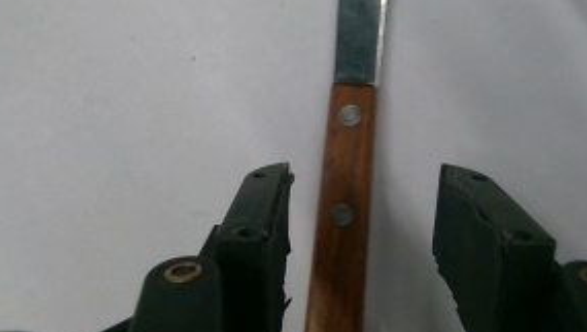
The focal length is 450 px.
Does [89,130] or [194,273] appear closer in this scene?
[194,273]

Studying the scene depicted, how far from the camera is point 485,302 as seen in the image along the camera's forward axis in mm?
72

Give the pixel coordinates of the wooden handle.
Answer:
(340, 236)

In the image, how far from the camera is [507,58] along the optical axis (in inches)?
4.83

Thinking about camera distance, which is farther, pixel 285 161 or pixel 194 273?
pixel 285 161

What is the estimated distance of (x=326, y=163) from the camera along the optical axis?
120 mm

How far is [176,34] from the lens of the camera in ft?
0.465

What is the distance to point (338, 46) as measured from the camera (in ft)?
0.418

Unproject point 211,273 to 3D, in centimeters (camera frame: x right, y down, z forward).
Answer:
(-1.2, 1.6, 6.8)

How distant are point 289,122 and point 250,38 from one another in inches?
1.15

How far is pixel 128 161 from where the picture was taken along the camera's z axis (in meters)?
0.140

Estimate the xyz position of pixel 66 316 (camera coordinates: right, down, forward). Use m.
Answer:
(-0.068, 0.045, 0.139)

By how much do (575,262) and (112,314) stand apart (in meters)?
0.123

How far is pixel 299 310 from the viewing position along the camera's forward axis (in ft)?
0.414

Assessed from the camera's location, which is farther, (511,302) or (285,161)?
(285,161)

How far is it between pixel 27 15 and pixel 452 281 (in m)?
0.154

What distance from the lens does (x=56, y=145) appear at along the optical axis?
14.6cm

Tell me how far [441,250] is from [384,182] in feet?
0.120
